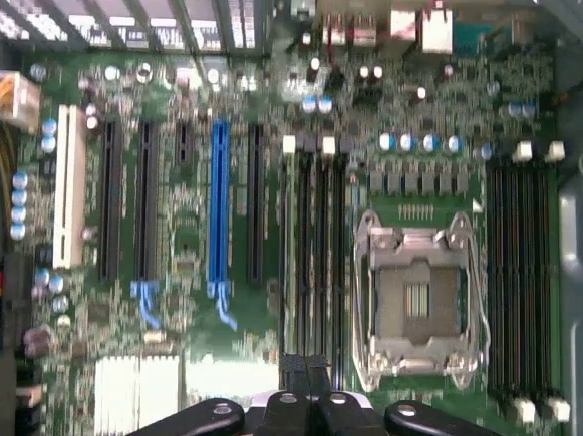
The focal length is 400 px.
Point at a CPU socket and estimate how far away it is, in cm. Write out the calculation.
Pixel: (416, 276)
Edge pixels: (419, 229), (419, 374)
Size in the image = 374 - 229 = 145 px
Actual size ≈ 8.5 cm
Distance from the camera = focal length · actual size / size in the image = 400 · 8.5 / 145 = 23.4 cm
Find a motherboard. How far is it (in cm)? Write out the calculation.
Pixel: (349, 205)
Edge pixels: (12, 236), (556, 235)
Size in the image = √((556 - 12)² + (236 - 235)²) = 544 px
Actual size ≈ 31.8 cm
Distance from the camera = focal length · actual size / size in the image = 400 · 31.8 / 544 = 23.4 cm
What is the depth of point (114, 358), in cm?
21.9
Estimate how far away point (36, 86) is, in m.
0.23
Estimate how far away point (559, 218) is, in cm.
24.3
